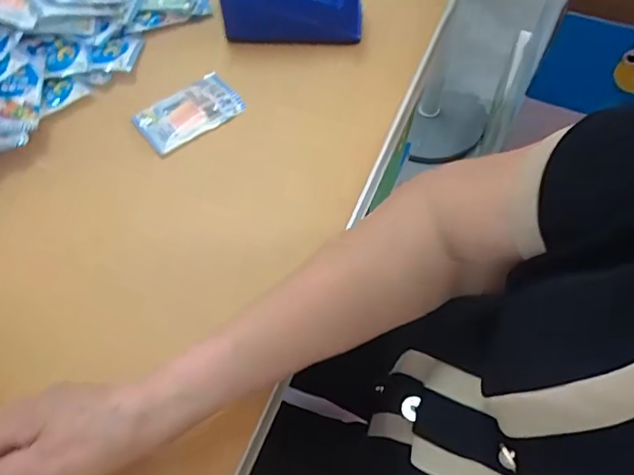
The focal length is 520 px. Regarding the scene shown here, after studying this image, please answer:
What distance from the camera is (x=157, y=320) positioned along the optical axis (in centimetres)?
45.0

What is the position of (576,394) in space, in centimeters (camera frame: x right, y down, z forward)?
(12.0, 7.4, 24.6)

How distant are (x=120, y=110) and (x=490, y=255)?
1.318ft

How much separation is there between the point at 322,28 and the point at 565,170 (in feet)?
1.159

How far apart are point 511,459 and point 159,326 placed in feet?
0.971

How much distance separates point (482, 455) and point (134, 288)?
1.011 feet

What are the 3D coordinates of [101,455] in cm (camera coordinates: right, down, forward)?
(-12.4, 12.5, 28.7)

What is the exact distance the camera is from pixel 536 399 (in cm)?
26.6

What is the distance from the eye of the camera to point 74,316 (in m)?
0.435

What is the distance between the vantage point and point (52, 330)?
0.430 metres

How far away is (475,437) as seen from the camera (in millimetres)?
350

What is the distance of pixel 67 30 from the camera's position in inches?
21.74

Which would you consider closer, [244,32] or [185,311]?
[185,311]

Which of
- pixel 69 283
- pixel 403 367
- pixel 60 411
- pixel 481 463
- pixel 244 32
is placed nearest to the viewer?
pixel 60 411

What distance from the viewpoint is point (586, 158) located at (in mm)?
276

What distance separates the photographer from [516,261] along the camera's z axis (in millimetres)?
332

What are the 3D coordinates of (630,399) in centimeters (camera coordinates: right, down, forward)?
(13.4, 7.0, 22.7)

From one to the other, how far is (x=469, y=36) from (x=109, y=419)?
1334 mm

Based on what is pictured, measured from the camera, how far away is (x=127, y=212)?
18.68 inches

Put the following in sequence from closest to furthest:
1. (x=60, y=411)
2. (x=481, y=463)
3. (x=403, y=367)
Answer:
(x=60, y=411) → (x=481, y=463) → (x=403, y=367)

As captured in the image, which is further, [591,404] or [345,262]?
[345,262]

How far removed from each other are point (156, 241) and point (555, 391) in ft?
1.143
